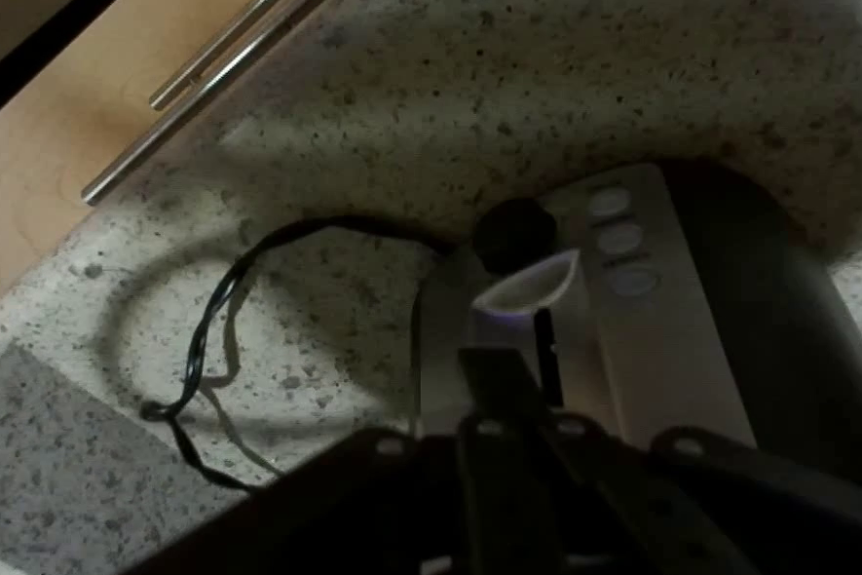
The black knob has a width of 29 millimetres.
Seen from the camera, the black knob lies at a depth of 244 millimetres.
